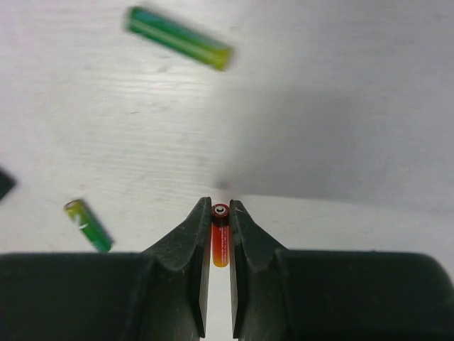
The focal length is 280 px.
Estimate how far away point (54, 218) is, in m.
0.194
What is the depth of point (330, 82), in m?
0.121
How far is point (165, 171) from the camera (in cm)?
15.9
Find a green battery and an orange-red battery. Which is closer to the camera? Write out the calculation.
Green battery: pixel (144, 23), depth: about 11.0 cm
Orange-red battery: pixel (220, 216), depth: about 13.6 cm
Compare the depths: 11.0 < 13.6
Answer: green battery
